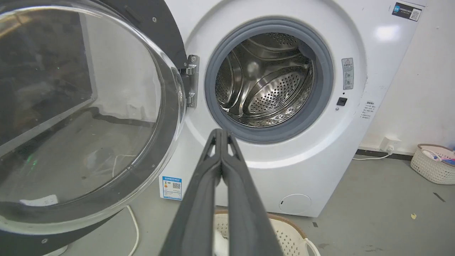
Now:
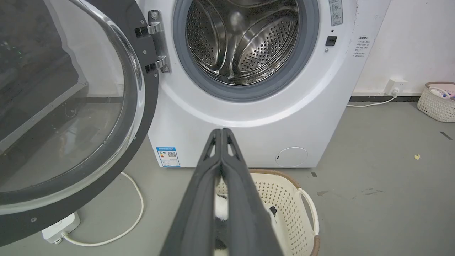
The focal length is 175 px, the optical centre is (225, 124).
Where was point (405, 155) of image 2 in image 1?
[401, 213]
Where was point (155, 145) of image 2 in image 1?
[161, 173]
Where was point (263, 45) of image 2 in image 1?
[273, 92]
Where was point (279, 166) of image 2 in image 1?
[282, 212]
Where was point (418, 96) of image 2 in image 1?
[411, 156]
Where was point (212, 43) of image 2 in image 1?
[227, 84]
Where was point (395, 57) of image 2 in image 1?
[390, 117]
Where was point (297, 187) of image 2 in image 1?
[303, 237]
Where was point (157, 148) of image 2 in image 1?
[163, 177]
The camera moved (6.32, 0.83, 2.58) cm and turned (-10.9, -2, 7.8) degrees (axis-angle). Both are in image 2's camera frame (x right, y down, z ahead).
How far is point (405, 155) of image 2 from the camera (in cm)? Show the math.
Match in image 1: (401, 213)
Lens distortion: too large to triangulate
Depth ≈ 73.9 cm
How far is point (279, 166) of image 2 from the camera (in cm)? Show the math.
Match in image 1: (282, 212)
Lens distortion: small
Corrected for the turn = (282, 212) rotated by (10.9, 2, -7.8) degrees = (293, 166)
Shift in x = 293 - 279 = 14 px
Pixels from centre = 293 - 225 = 68 px
Depth = (focal length * move right - pixels from centre * move ahead) / shift = (175 * 6.32 - 68 * 2.58) / 14 = (1106 - 175.44) / 14 = 930.56 / 14 = 66.5 cm
